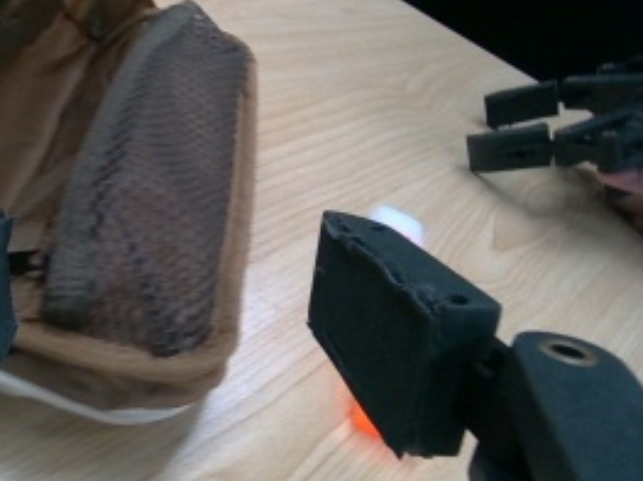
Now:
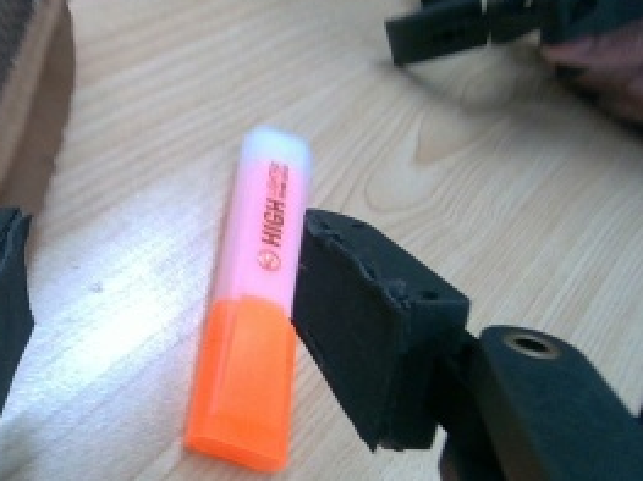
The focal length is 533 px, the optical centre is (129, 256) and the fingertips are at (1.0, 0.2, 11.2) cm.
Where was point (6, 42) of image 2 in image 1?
[225, 122]
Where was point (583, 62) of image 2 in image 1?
[627, 188]
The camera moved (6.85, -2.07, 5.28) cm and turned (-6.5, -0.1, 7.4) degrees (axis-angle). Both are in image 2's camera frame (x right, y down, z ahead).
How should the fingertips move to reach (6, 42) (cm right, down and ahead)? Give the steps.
Match in image 1: (225, 122)
Lens distortion: small
Without the rotation = (225, 122) rotated by (6.5, 0.1, -7.4) degrees = (207, 44)
Parallax in x = 207 - 6 = 201 px
Pixels from centre = 207 - 129 = 78 px
Depth = (focal length × move right - pixels from centre × move ahead) / parallax = (533 × 6.85 - 78 × 5.28) / 201 = (3651.05 - 411.84) / 201 = 3239.21 / 201 = 16.1 cm
Right of the camera = (x - centre x) × depth / focal length = (6 - 129) × 16.1 / 533 = -3.7 cm
Down from the camera = (y - centre y) × depth / focal length = (42 - 256) × 16.1 / 533 = -6.5 cm
Offset = (right, down, depth) - fingertips = (-3.7, -6.5, 16.1) - (1.0, 0.2, 11.2) = (-4.7, -6.7, 4.9) cm
Between the fingers? no
